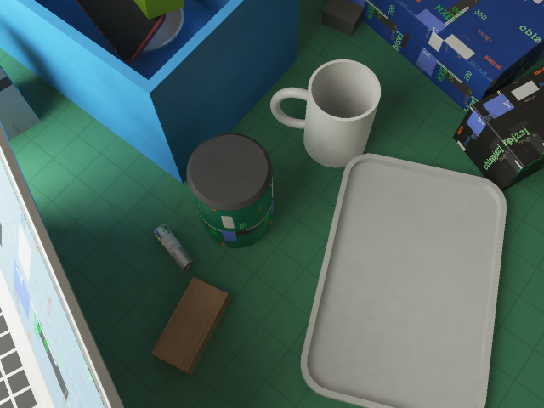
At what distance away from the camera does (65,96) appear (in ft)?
2.107

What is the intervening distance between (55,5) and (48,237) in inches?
16.56

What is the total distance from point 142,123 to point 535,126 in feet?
1.226

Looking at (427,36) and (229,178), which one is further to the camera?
(427,36)

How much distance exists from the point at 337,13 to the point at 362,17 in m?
0.036

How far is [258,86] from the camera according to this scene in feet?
2.011

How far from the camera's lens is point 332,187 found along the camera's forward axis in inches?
23.50

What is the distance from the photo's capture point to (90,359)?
0.348 m

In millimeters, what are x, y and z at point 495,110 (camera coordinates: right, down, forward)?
(219, -91, 554)

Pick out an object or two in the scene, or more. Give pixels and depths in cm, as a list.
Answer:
- tray (407, 288): 55.2 cm
- battery (174, 247): 55.8 cm

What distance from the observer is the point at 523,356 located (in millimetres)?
530

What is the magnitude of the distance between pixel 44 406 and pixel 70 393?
10.7 cm

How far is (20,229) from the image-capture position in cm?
41.4

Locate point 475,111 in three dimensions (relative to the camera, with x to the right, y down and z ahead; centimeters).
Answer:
(20.0, -9.1, 55.7)

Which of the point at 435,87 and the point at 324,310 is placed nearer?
the point at 324,310

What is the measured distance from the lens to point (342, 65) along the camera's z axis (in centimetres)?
54.5

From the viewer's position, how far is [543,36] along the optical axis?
0.588 meters

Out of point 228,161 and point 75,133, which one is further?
point 75,133
